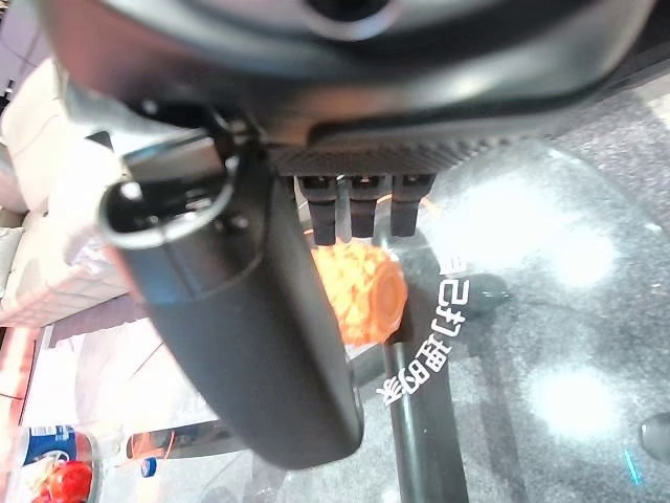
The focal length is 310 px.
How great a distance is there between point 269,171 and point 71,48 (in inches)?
1.30

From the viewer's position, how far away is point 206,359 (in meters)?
0.06

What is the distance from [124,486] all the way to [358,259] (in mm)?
627

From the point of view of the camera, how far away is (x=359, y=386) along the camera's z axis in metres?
0.33

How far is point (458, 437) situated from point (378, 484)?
0.10m

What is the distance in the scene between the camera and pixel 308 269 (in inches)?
2.88

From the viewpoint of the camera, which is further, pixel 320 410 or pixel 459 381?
pixel 459 381

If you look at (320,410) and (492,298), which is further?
(492,298)

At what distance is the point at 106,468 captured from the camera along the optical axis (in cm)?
53.5

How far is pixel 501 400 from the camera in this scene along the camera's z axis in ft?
0.81

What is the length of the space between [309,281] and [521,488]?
26.5 cm

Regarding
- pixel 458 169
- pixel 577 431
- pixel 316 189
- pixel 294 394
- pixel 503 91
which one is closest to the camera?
pixel 503 91

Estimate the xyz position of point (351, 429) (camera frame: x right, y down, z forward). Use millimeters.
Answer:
(6, 46, 87)

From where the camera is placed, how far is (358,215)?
0.15 m

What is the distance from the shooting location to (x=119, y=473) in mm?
561

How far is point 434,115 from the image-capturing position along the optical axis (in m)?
0.05

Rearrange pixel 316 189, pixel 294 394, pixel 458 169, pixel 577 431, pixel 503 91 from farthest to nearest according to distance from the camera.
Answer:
pixel 458 169
pixel 577 431
pixel 316 189
pixel 294 394
pixel 503 91

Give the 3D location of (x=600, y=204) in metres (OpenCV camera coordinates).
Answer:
(0.206, -0.043, 0.237)

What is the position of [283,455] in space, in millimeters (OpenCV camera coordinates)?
(-12, 51, 83)

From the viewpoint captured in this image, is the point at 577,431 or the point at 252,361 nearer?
the point at 252,361

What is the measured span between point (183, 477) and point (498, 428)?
1.527 feet

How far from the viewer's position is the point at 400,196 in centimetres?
11.7

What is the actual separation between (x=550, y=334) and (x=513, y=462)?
3.91 inches
